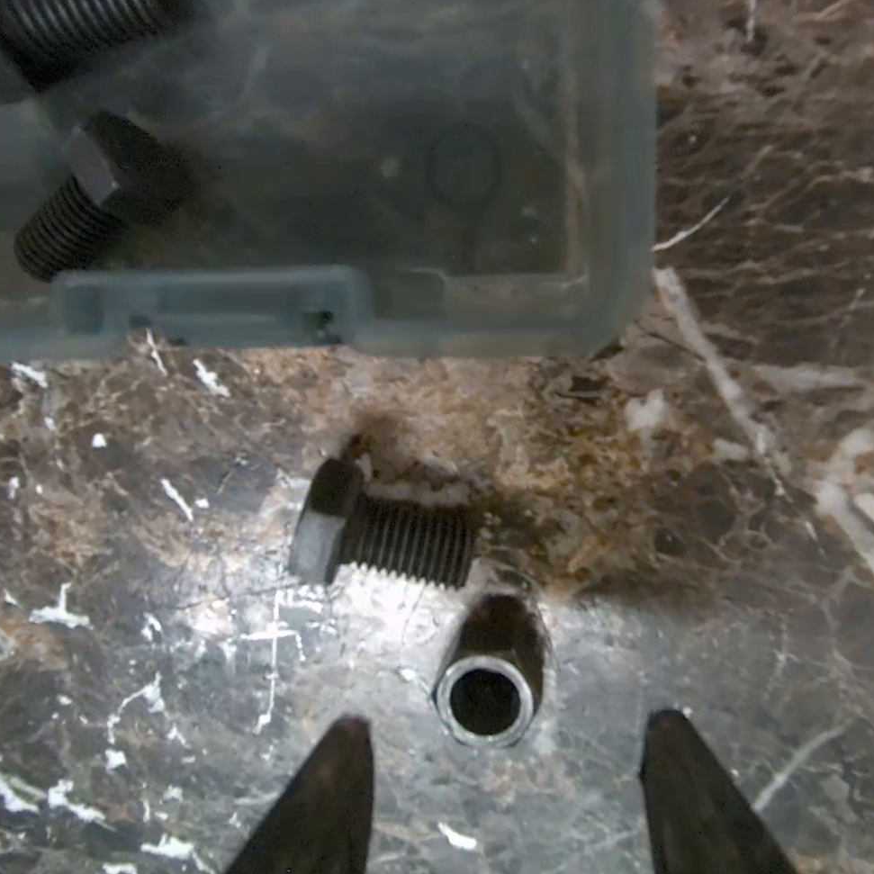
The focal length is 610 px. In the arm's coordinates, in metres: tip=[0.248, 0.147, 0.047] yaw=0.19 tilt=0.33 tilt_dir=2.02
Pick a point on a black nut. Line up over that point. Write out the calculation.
Black nut: pixel (490, 683)
Where the gripper would land: (524, 641)
Offset right in the picture ~ -0.007 m
Offset up in the picture ~ -0.010 m
Picture right, in the arm's axes = (cos(yaw), sin(yaw)) = (cos(0.19), sin(0.19)) = (0.982, 0.189)
Picture up, in the arm's axes = (-sin(yaw), cos(yaw)) = (-0.189, 0.982)
Move = offset right * picture right + offset up * picture up = -0.007 * (0.982, 0.189) + (-0.010) * (-0.189, 0.982) = (-0.005, -0.011) m
Target = tip + move = (0.248, 0.147) + (-0.005, -0.011) = (0.243, 0.136) m
Distance to move = sqrt((-0.005)**2 + (-0.011)**2) = 0.012 m
Lined up before moving (within 0.02 m)? 0.012 < 0.02, so yes
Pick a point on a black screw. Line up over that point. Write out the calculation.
Black screw: pixel (386, 535)
Where the gripper would land: (524, 641)
Offset right in the picture ~ -0.027 m
Offset up in the picture ~ 0.023 m
Picture right, in the arm's axes = (cos(yaw), sin(yaw)) = (cos(0.19), sin(0.19)) = (0.982, 0.189)
Picture up, in the arm's axes = (-sin(yaw), cos(yaw)) = (-0.189, 0.982)
Move = offset right * picture right + offset up * picture up = -0.027 * (0.982, 0.189) + 0.023 * (-0.189, 0.982) = (-0.031, 0.017) m
Target = tip + move = (0.248, 0.147) + (-0.031, 0.017) = (0.217, 0.164) m
Distance to move = sqrt((-0.031)**2 + 0.017**2) = 0.035 m
Lined up before moving (within 0.02 m)? 0.035 >= 0.02, so no
